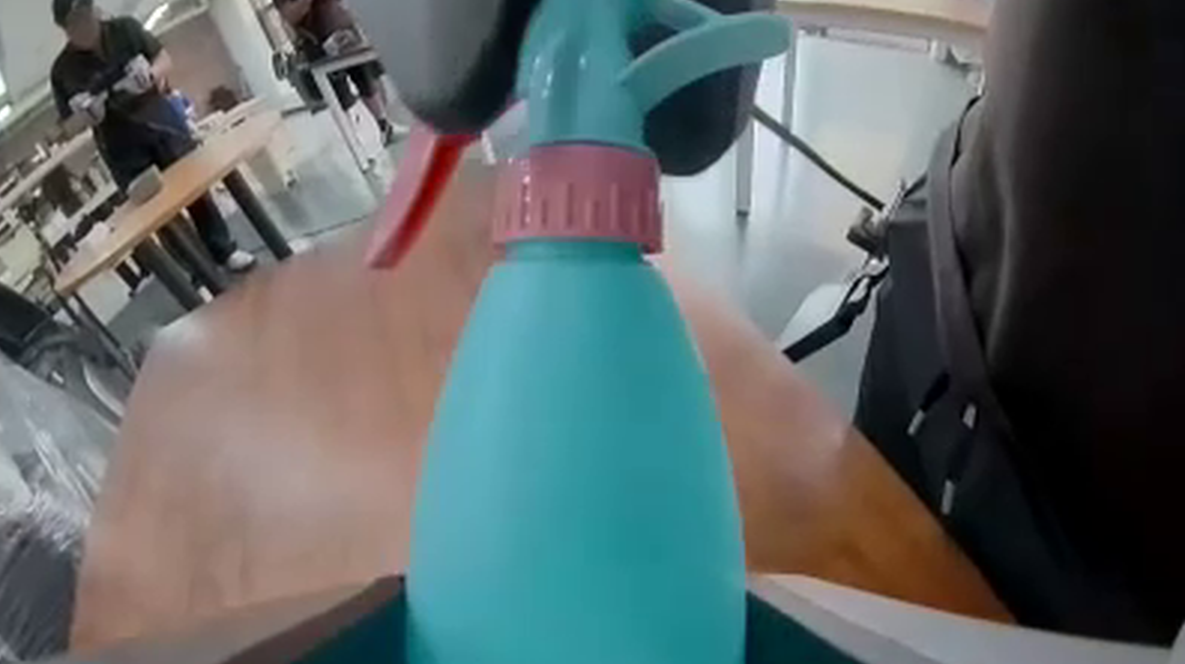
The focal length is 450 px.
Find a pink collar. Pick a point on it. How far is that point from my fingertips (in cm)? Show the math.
Where the fingertips would meet: at (607, 568), depth ≈ 11.0 cm
Pink collar: at (579, 198), depth ≈ 8.5 cm
Forward = object depth − fingertip depth = 8.5 − 11.0 = -2.5 cm
Right of the fingertips ≈ -0.7 cm
Down from the fingertips ≈ -8.5 cm
Distance = √(forward² + right² + down²) = √((-2.5)² + (-0.7)² + (-8.5)²) = 8.9 cm
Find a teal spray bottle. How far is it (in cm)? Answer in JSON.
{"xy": [579, 509], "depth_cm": 8.0}
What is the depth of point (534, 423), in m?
0.083
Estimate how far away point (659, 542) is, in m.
0.081
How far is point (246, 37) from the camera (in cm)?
336.3
